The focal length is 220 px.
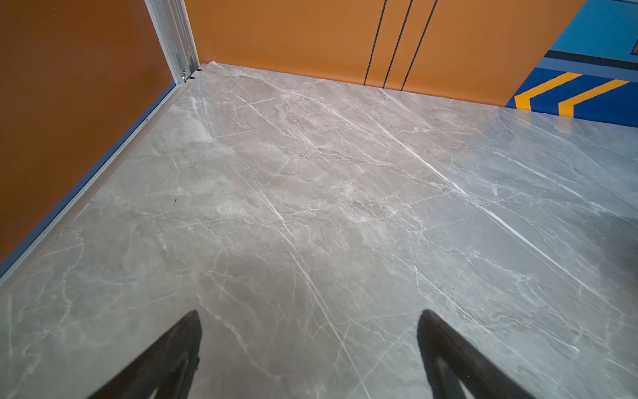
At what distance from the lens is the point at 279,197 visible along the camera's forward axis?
238mm

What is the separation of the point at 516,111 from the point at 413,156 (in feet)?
0.889

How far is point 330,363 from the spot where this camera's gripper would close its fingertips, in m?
0.087

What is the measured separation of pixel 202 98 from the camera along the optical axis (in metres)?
0.334

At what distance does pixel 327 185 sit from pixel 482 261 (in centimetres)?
16.8

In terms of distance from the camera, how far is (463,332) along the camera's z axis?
0.176 meters

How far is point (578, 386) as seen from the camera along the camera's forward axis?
0.162m

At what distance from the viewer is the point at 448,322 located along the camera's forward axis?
18.0 centimetres

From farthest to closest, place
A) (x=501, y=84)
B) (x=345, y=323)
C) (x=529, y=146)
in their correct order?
(x=501, y=84), (x=529, y=146), (x=345, y=323)

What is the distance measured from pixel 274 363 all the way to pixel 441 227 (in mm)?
196

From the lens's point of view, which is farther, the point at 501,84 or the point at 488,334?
the point at 501,84

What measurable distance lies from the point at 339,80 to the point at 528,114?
1.128 feet

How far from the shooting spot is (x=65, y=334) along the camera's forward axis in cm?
15.2

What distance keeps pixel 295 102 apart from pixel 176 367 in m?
0.336

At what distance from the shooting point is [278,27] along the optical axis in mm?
375

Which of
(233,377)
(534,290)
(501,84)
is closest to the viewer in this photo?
(233,377)

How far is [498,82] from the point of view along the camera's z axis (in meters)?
0.402

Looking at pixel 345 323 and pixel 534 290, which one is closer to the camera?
pixel 345 323

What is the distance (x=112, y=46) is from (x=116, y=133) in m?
0.102

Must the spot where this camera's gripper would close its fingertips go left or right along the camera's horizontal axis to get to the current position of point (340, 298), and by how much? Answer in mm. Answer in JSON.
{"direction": "right", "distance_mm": 23}

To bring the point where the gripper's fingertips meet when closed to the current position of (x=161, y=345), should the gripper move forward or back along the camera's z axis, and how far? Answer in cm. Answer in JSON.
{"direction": "back", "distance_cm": 2.3}

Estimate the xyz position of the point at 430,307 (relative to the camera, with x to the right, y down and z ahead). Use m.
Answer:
(0.097, 0.086, 0.185)

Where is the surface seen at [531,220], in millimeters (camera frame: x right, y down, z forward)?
(246, 25, 251)

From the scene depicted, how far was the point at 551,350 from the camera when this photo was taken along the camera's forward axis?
175 millimetres

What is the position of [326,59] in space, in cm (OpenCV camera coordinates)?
(2.3, -23.2, 40.3)

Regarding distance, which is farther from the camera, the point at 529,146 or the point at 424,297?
the point at 529,146

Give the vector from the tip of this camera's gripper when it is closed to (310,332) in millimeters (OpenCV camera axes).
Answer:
(-2, 44, 73)
